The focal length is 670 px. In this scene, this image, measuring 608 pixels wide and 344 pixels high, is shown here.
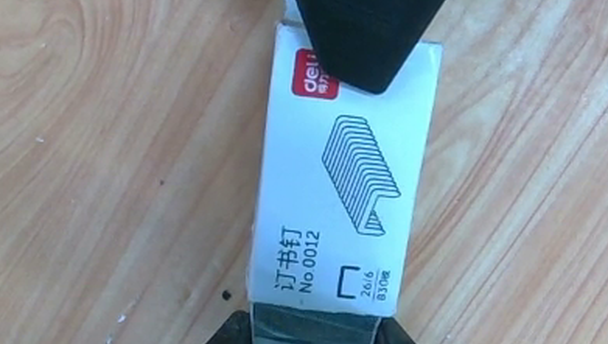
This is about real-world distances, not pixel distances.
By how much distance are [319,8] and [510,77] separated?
53 mm

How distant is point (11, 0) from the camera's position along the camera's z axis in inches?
5.65

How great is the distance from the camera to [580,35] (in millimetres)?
143

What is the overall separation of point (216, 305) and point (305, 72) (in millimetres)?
58

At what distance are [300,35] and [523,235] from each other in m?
0.067

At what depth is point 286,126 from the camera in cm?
12.6

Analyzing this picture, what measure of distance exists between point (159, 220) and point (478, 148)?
0.071 metres

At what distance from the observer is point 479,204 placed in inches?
5.77

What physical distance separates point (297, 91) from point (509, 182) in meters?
0.054

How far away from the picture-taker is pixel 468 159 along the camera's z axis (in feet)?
0.478

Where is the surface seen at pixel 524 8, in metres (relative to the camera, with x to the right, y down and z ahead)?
(0.046, -0.034, 0.142)

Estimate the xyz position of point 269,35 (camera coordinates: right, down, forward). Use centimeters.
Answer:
(-0.7, -2.8, 14.4)

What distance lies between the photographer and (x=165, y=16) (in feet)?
0.471

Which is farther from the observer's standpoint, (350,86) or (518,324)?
(518,324)

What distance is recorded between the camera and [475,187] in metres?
0.146

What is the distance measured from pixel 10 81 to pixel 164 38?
3.4 centimetres

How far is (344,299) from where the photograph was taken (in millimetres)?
132

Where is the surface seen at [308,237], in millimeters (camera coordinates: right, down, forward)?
(1, 13, 130)

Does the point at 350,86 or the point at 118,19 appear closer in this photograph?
the point at 350,86

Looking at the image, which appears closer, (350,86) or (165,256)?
(350,86)

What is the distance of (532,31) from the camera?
0.143 metres
